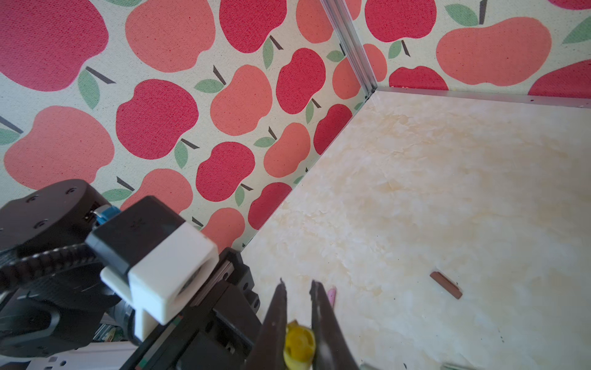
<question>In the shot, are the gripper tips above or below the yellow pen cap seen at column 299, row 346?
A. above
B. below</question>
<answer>A.</answer>
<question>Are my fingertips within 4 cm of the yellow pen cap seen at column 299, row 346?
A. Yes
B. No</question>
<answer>A.</answer>
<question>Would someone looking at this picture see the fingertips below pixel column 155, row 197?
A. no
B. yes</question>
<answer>B.</answer>
